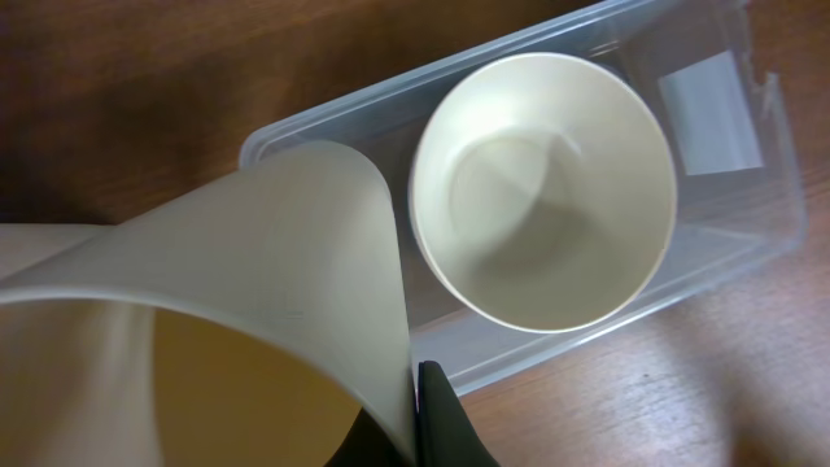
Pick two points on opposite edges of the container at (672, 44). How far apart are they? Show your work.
True size ≈ 18.9 cm
Edge pixels: (479, 46), (594, 337)
Size in pixels = sqrt((594 - 479)^2 + (337 - 46)^2) = 313 px
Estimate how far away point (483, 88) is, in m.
0.264
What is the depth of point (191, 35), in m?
0.314
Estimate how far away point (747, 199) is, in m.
0.287
